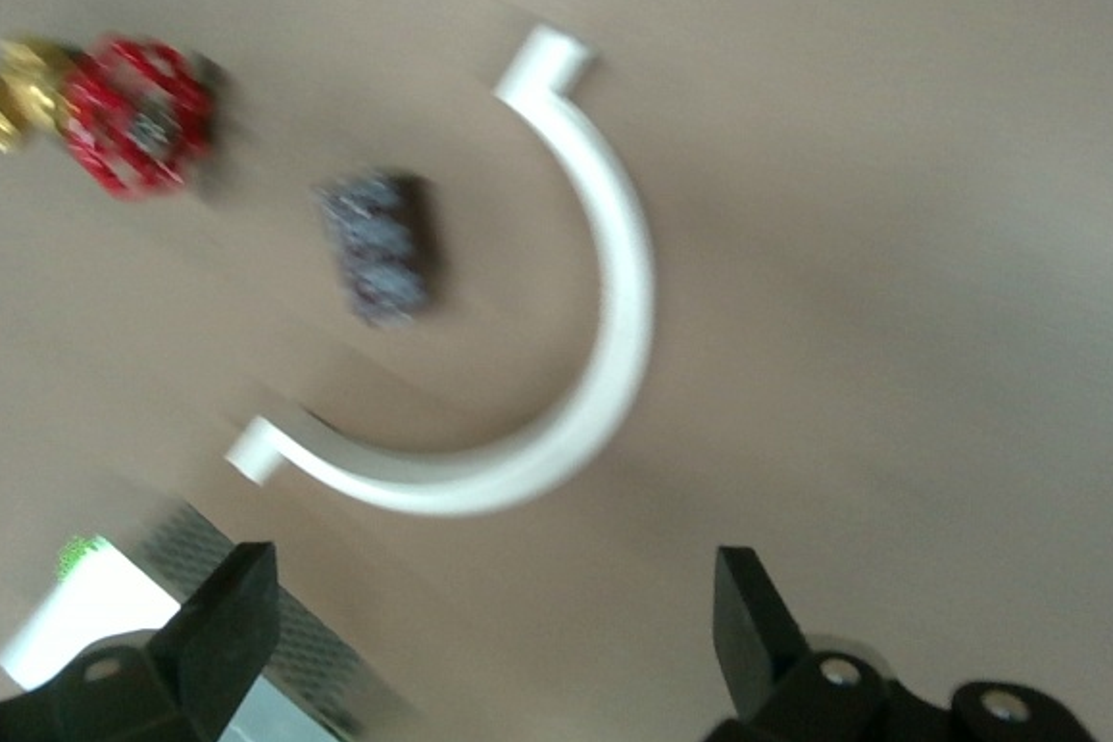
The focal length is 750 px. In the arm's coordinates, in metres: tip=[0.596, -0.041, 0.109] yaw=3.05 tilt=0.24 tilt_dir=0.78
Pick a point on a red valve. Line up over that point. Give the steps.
Red valve: pixel (122, 120)
Spot straight below the gripper: (562, 391)
Gap right in the image ≈ -0.132 m
Gap up in the image ≈ 0.099 m
Image right, in the arm's axes = (cos(yaw), sin(yaw)) = (cos(3.05), sin(3.05)) = (-0.996, 0.091)
Image up, in the arm's axes = (-sin(yaw), cos(yaw)) = (-0.091, -0.996)
Move = gap right × image right + gap up × image up = -0.132 × (-0.996, 0.091) + 0.099 × (-0.091, -0.996) = (0.122, -0.111) m
New position = tip + move = (0.596, -0.041) + (0.122, -0.111) = (0.718, -0.152) m
Length of the move = √(0.122² + (-0.111)²) = 0.165 m
Already lined up (within 0.02 m)? 0.165 ≥ 0.02, so no
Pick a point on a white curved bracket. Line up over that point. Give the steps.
White curved bracket: pixel (627, 316)
Spot straight below the gripper: (562, 391)
Gap right in the image ≈ 0.024 m
Gap up in the image ≈ 0.033 m
Image right, in the arm's axes = (cos(yaw), sin(yaw)) = (cos(3.05), sin(3.05)) = (-0.996, 0.091)
Image up, in the arm's axes = (-sin(yaw), cos(yaw)) = (-0.091, -0.996)
Move = gap right × image right + gap up × image up = 0.024 × (-0.996, 0.091) + 0.033 × (-0.091, -0.996) = (-0.027, -0.031) m
New position = tip + move = (0.596, -0.041) + (-0.027, -0.031) = (0.569, -0.072) m
Length of the move = √((-0.027)² + (-0.031)²) = 0.041 m
Already lined up (within 0.02 m)? 0.041 ≥ 0.02, so no
